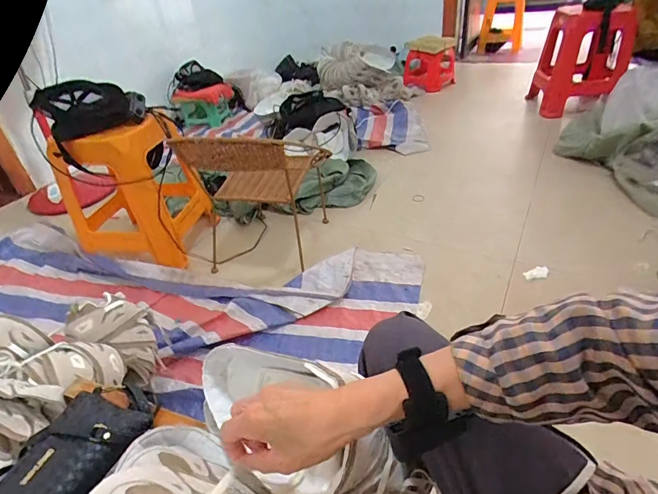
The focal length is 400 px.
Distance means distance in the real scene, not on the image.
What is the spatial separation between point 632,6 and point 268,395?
2668mm

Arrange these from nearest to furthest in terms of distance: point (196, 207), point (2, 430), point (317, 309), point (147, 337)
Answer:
point (2, 430) → point (147, 337) → point (317, 309) → point (196, 207)

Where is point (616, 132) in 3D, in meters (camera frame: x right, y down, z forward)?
(1.283, -0.512, 1.781)

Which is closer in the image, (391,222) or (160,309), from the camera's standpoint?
(160,309)

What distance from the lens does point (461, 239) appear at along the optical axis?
4.695ft

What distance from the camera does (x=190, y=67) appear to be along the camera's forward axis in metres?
2.218

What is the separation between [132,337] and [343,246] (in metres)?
0.781

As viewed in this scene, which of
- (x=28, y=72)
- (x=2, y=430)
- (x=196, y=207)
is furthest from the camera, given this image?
(x=28, y=72)

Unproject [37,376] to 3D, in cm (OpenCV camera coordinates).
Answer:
(-51.1, 22.7, 70.2)

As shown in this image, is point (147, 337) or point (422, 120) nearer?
point (147, 337)

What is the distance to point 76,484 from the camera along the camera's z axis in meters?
0.472

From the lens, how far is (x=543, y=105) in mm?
2522

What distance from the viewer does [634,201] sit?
1470 millimetres

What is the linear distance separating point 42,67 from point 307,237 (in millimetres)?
1572

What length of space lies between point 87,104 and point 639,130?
2126 mm

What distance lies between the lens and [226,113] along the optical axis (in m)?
2.425

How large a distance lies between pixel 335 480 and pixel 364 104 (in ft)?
6.936

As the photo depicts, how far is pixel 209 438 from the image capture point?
501 millimetres

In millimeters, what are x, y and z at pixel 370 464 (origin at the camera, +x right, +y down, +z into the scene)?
(46, 238, 437)

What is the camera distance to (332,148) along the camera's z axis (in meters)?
1.844

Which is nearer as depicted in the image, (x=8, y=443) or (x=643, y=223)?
(x=8, y=443)

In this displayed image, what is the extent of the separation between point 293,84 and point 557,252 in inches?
65.56

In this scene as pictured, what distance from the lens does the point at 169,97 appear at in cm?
244.2
